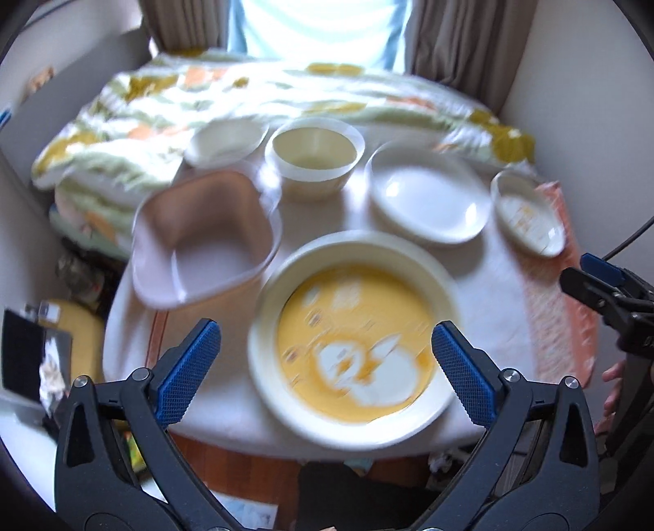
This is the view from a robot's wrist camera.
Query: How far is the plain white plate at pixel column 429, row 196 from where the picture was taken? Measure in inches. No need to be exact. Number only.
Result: 13
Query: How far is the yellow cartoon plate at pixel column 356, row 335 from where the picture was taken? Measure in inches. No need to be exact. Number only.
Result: 9
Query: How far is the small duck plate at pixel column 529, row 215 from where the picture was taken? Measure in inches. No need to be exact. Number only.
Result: 14
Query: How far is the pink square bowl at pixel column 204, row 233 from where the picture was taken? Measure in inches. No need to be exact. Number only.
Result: 11
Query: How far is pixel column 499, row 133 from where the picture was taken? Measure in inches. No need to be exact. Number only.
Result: 27
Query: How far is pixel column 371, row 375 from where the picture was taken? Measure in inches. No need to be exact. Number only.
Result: 8
